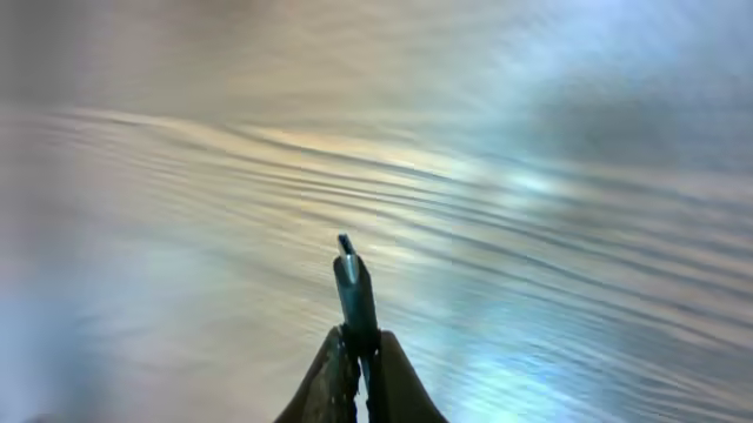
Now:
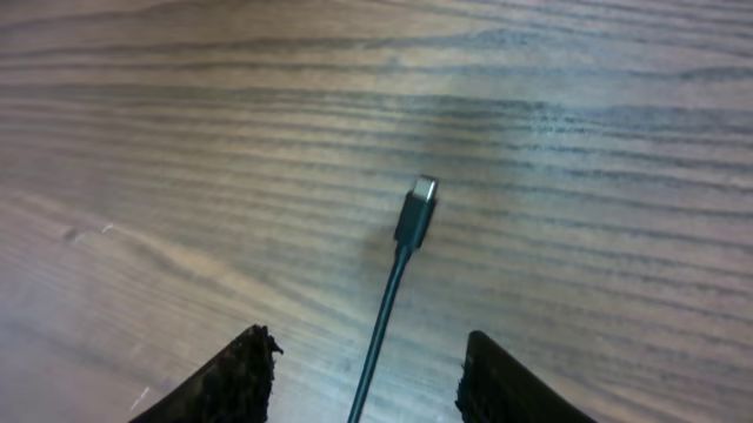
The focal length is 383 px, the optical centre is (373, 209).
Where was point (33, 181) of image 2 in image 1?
[84, 93]
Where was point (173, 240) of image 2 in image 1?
[171, 113]
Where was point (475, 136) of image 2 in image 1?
out of view
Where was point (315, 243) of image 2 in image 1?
[264, 83]
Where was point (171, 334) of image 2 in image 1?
[182, 195]
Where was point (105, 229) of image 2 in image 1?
[129, 118]
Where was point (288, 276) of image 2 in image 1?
[250, 120]
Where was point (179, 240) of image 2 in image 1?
[174, 111]
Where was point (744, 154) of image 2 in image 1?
out of view
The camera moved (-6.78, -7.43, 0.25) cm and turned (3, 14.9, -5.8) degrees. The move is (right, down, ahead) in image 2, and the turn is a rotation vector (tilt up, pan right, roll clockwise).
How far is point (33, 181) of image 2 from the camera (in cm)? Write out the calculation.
In image 1: (84, 93)
Lens distortion: small
With the camera's turn undone = (84, 93) rotated by (-3, -14.9, 5.8) degrees = (-89, 43)
Parallax in y = 43 − 181 = -138 px
Pixels from centre = 43 − 209 = -166 px
Depth = (focal length × move down − pixels from centre × move ahead) / parallax = (383 × (-7.43) − (-166) × 0.25) / (-138) = (-2845.69 − (-41.5)) / (-138) = -2804.19 / (-138) = 20.3 cm
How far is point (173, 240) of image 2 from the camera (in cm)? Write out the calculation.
In image 1: (171, 113)
Lens distortion: small
With the camera's turn undone = (171, 113) rotated by (-3, -14.9, 5.8) degrees = (37, 88)
Parallax in y = 88 − 240 = -152 px
Pixels from centre = 88 − 209 = -121 px
Depth = (focal length × move down − pixels from centre × move ahead) / parallax = (383 × (-7.43) − (-121) × 0.25) / (-152) = (-2845.69 − (-30.25)) / (-152) = -2815.44 / (-152) = 18.5 cm
